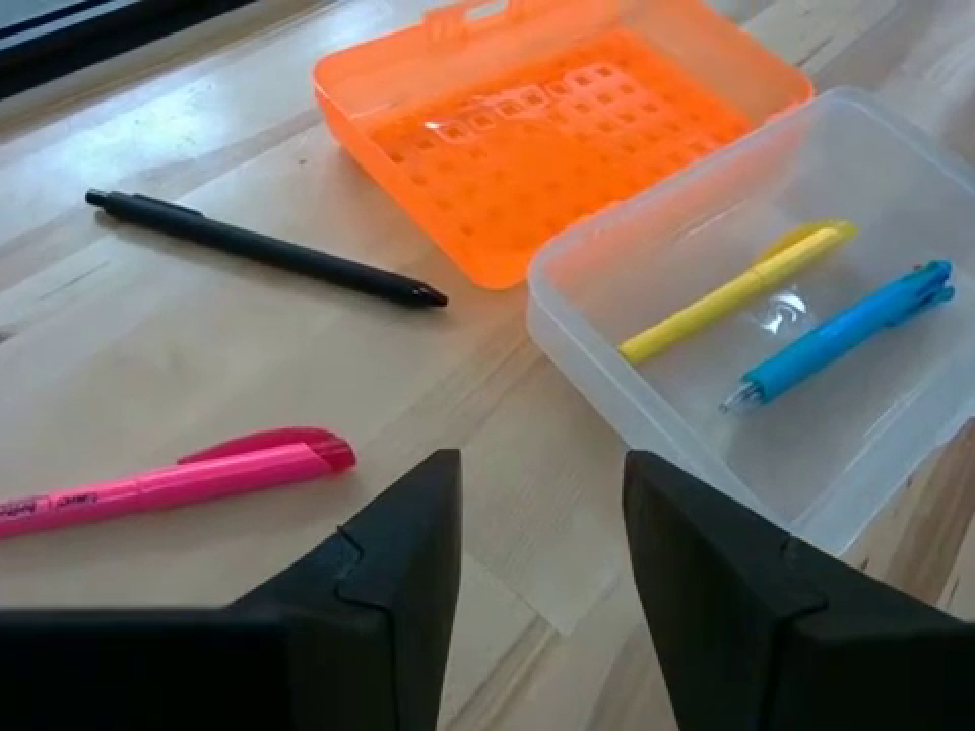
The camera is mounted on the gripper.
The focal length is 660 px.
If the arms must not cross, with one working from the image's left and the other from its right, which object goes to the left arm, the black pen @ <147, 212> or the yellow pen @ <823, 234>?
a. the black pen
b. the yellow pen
a
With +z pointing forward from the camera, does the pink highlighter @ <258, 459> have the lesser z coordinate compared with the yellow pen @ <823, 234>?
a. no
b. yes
b
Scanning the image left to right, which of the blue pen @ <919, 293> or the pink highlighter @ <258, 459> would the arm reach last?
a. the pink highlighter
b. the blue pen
b
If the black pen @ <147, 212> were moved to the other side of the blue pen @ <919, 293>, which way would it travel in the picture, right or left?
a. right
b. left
a
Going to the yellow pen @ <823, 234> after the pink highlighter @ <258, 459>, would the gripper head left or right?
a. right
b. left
a
